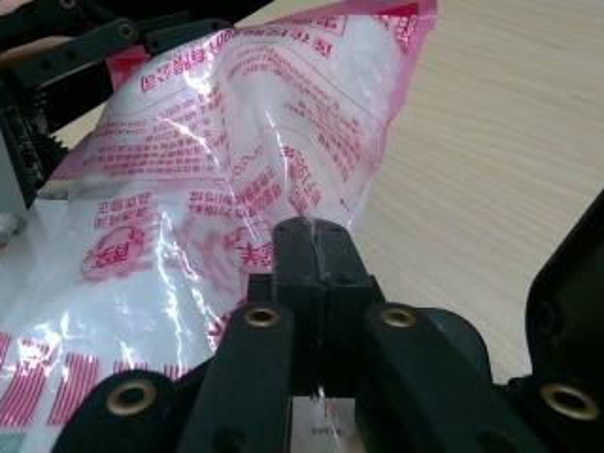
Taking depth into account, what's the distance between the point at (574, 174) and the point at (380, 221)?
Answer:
13.2cm
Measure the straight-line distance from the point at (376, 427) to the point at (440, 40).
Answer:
42.1cm
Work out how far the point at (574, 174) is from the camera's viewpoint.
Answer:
28.8cm
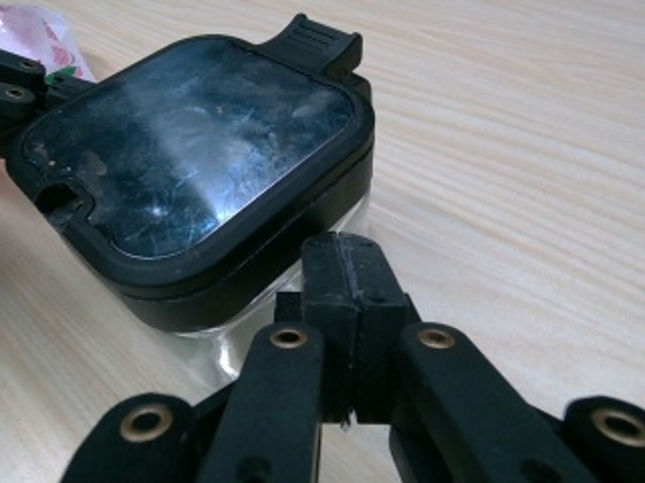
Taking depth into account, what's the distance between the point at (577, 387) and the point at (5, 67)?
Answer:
20.9cm
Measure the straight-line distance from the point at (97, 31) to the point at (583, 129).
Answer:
33.6cm
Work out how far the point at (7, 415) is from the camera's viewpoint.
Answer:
14.9cm
